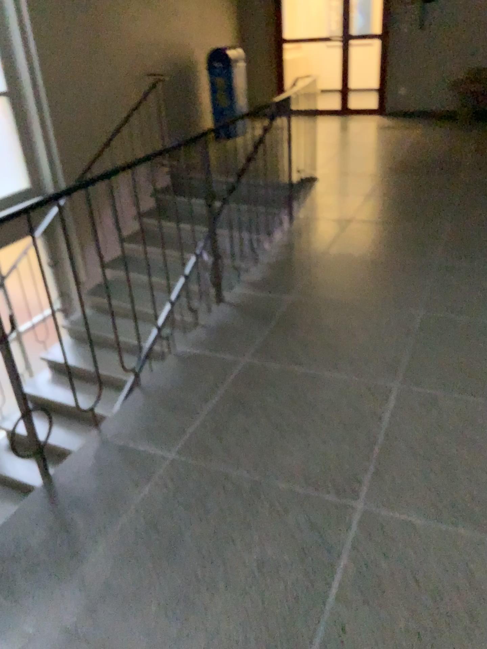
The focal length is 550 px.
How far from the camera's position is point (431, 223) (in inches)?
157

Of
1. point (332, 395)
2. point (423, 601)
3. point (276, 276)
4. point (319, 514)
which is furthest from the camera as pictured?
point (276, 276)

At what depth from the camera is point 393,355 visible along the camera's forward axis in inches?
97.8

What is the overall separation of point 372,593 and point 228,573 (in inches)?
15.7

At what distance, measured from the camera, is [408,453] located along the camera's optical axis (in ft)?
6.29

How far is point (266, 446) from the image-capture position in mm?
2006

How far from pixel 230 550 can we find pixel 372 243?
2.59m

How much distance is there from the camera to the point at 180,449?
79.8 inches

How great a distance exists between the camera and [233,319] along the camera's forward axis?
288 cm

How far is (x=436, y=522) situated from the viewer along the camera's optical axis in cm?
165

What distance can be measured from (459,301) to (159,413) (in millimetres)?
1691

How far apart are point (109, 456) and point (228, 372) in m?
0.66

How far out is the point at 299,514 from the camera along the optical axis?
5.62 feet

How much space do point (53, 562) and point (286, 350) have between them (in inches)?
53.8

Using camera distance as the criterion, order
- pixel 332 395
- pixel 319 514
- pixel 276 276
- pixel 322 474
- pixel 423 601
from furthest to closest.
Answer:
pixel 276 276 > pixel 332 395 > pixel 322 474 > pixel 319 514 > pixel 423 601

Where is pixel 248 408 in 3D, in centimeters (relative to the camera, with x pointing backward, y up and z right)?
(-222, -37, 3)

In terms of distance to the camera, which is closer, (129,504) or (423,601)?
(423,601)

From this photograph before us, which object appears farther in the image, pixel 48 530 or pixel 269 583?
pixel 48 530

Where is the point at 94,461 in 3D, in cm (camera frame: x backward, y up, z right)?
(-202, -53, -55)

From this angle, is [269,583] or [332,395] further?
[332,395]

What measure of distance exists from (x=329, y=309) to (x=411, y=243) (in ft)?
3.63

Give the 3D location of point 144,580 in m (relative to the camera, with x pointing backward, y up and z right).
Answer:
(-1.55, -0.74, -0.28)

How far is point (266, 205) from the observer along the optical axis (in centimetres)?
405
